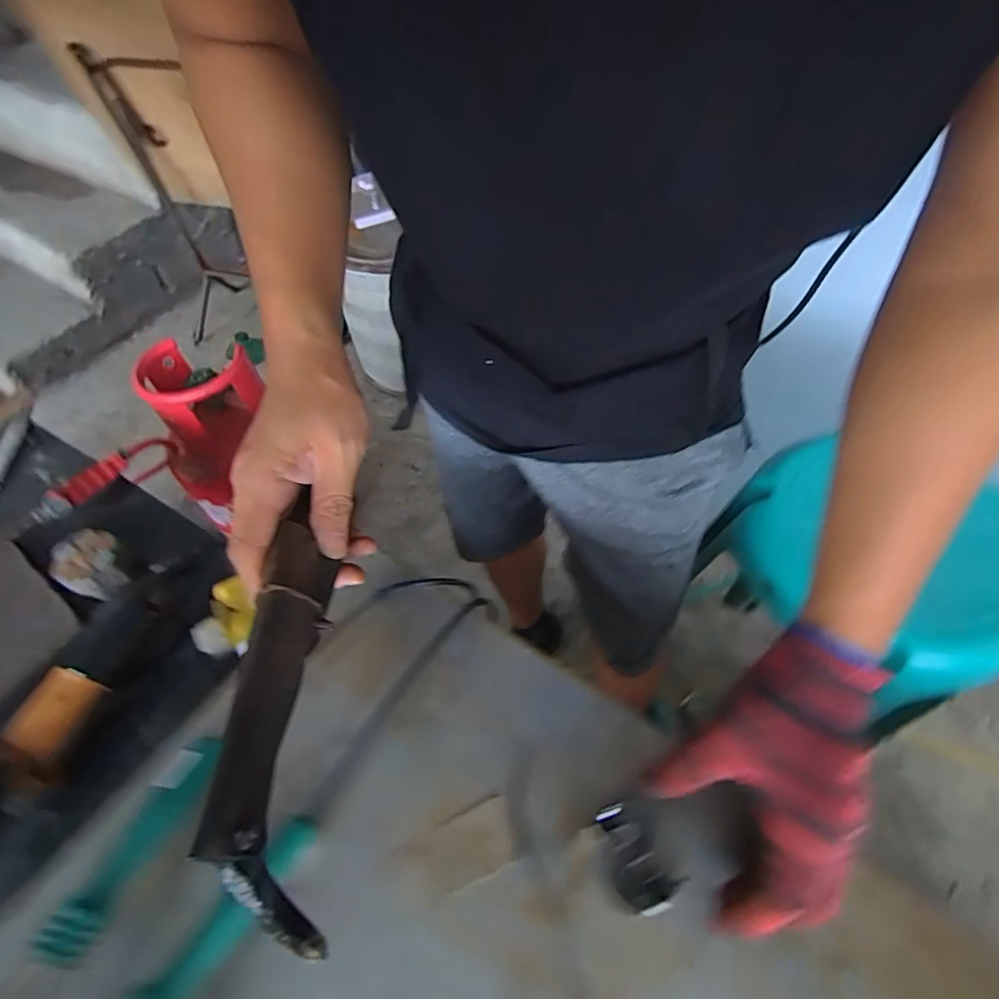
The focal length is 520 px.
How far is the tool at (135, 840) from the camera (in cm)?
33.7
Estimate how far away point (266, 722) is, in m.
0.226
